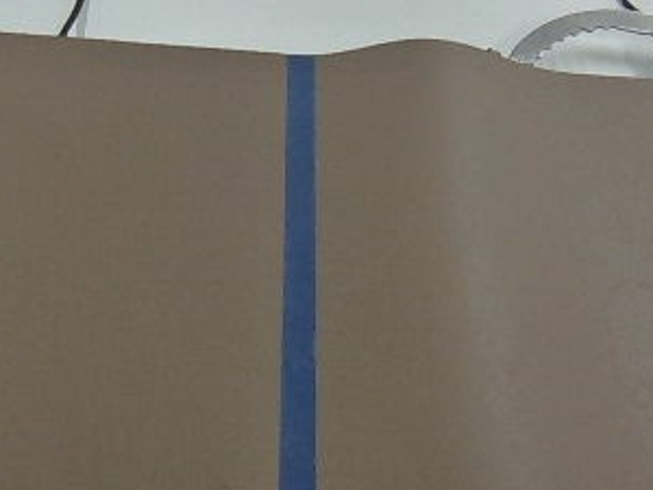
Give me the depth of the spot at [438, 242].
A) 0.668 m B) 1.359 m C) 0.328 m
C)
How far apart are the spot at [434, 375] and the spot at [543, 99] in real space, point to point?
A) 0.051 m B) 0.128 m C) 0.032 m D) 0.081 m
B)
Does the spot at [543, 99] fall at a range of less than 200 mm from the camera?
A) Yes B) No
B)
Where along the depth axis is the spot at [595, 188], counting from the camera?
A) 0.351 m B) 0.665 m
A)
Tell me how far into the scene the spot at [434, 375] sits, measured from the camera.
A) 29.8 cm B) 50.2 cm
A)
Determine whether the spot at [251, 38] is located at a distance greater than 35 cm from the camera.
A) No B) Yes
B)
